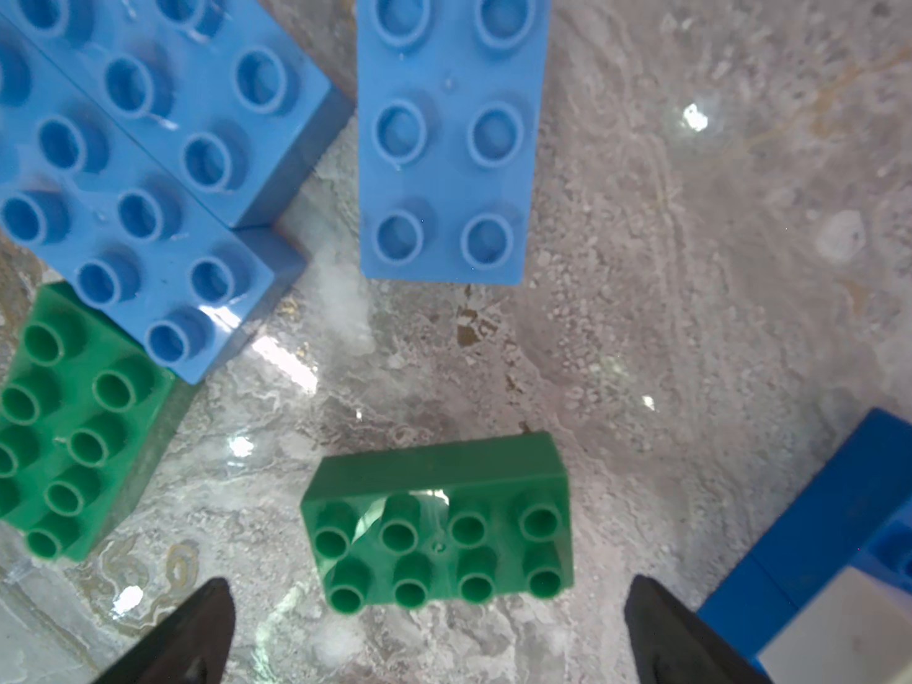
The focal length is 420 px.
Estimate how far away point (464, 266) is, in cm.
8.0
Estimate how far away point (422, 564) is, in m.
0.101
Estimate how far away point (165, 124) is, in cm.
7.5
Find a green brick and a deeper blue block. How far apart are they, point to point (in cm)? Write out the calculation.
Green brick: at (444, 520), depth ≈ 9.7 cm
Deeper blue block: at (452, 60), depth ≈ 6.9 cm
Offset across the image ≈ 8.1 cm
Depth offset = 9.7 - 6.9 = 2.8 cm
Distance = √(offset across the image² + depth offset²) = √(8.1² + 2.8²) = 8.6 cm
